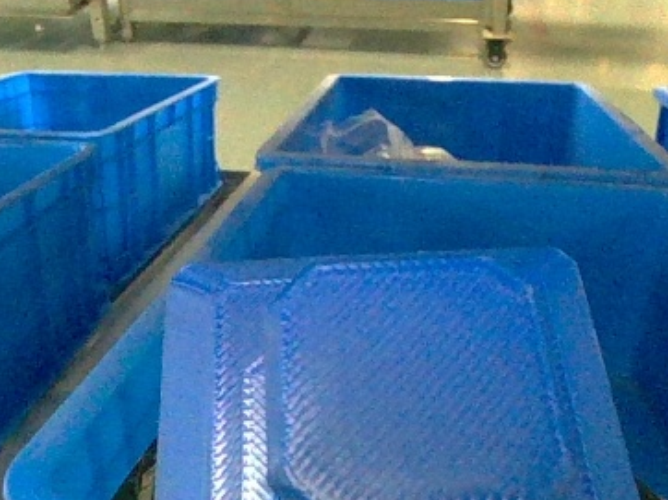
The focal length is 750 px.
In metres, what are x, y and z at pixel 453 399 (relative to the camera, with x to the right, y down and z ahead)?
(0.010, 0.013, 0.065)

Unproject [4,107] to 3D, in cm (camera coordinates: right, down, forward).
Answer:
(-46.5, -20.0, 103.9)

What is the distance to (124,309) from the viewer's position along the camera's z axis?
72.8 centimetres

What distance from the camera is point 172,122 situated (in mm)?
890

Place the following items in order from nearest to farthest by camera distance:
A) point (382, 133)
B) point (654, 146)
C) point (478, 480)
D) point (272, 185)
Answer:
point (478, 480)
point (272, 185)
point (654, 146)
point (382, 133)

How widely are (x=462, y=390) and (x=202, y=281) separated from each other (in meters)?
0.03

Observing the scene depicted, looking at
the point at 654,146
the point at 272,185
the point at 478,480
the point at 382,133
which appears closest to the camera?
the point at 478,480

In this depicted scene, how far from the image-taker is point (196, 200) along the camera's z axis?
100.5cm

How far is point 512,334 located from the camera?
0.07m

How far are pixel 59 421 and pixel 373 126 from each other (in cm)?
63.0

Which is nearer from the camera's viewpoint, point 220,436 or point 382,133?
point 220,436

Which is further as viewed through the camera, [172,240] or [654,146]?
[172,240]

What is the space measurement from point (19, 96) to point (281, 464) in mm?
1134

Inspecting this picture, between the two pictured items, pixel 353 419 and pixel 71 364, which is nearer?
pixel 353 419

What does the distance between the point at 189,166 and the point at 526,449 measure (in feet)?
3.08

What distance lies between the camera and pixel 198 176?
101.1 cm

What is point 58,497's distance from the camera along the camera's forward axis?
0.769 feet

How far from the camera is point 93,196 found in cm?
65.5

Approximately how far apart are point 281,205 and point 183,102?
39.0 cm

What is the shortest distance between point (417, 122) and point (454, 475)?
1013 millimetres

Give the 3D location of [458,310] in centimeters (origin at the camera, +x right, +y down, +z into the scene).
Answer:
(1.2, 0.6, 7.1)

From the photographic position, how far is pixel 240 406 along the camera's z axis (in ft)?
0.22

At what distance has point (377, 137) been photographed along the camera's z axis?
82.0cm
